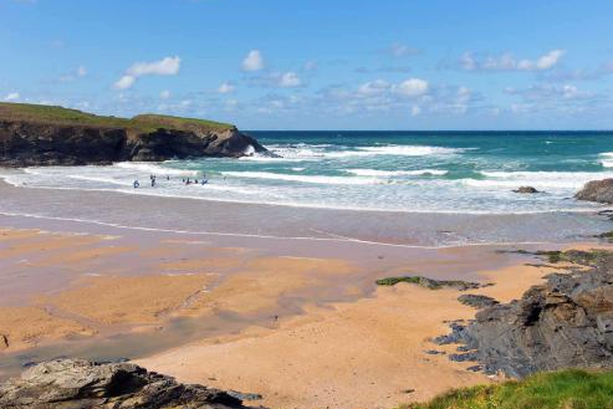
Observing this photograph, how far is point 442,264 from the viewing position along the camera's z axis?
80.5 ft

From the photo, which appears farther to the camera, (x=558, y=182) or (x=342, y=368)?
(x=558, y=182)

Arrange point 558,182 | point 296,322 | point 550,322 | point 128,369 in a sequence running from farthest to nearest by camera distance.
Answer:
1. point 558,182
2. point 296,322
3. point 550,322
4. point 128,369

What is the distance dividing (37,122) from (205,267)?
209 feet

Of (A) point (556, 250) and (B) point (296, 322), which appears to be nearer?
(B) point (296, 322)

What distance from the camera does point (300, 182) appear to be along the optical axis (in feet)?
191

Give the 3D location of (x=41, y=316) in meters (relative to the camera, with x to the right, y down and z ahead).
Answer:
(-7.57, 3.21, 18.54)

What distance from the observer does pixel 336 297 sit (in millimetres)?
20452

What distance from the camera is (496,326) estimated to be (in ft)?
50.5

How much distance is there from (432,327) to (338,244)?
11457mm

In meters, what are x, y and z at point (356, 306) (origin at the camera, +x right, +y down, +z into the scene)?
(1.52, 3.12, 19.41)

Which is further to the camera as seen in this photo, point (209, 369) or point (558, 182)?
point (558, 182)

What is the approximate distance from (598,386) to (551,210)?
3104 centimetres

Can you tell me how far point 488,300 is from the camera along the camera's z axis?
754 inches

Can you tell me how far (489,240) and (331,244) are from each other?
7.28 meters

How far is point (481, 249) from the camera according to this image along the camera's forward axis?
2700 cm

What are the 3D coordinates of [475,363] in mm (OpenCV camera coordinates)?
(3913, 3683, 14557)

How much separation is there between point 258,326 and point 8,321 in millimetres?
6935

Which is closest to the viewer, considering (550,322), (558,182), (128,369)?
(128,369)

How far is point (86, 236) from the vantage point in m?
30.8

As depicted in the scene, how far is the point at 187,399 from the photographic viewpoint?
11.8 meters

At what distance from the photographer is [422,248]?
27359 mm

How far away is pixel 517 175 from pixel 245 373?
49.5m
